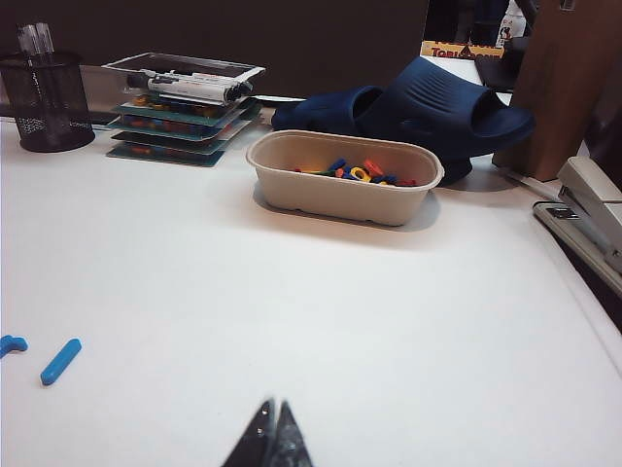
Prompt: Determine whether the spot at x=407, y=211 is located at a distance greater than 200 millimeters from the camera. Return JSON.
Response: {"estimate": true}

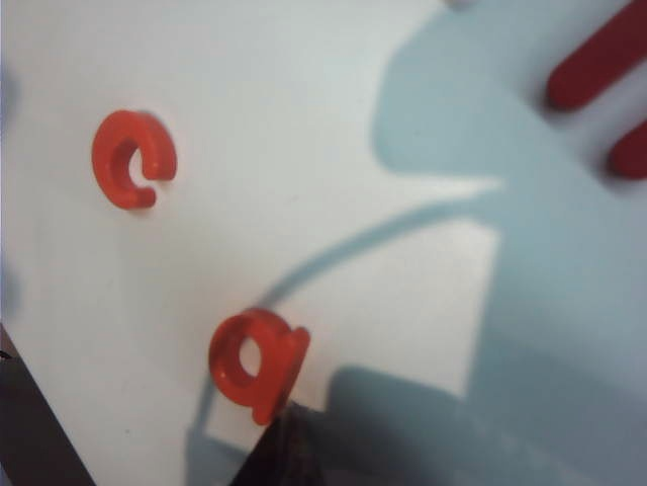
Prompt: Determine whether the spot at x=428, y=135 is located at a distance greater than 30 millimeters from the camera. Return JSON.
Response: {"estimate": true}

